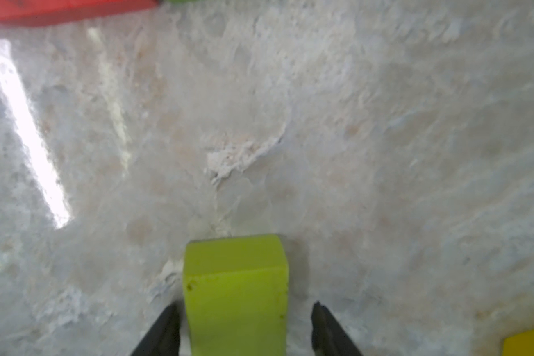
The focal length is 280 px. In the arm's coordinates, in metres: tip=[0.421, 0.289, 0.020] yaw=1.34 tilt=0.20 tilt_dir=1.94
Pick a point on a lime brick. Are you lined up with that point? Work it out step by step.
Lime brick: at (235, 312)
Going straight down, the gripper lands at: (251, 319)
Gap right in the image ~ -0.006 m
Gap up in the image ~ 0.014 m
Image right, in the arm's axes = (cos(yaw), sin(yaw)) = (cos(1.34), sin(1.34)) = (0.229, 0.973)
Image up, in the arm's axes = (-sin(yaw), cos(yaw)) = (-0.973, 0.229)
Move = gap right * image right + gap up * image up = -0.006 * (0.229, 0.973) + 0.014 * (-0.973, 0.229) = (-0.015, -0.003) m
Goal = tip + move = (0.421, 0.289) + (-0.015, -0.003) = (0.406, 0.286) m
Length of the move = sqrt((-0.015)**2 + (-0.003)**2) = 0.015 m
Lined up (within 0.02 m)? 0.015 < 0.02, so yes
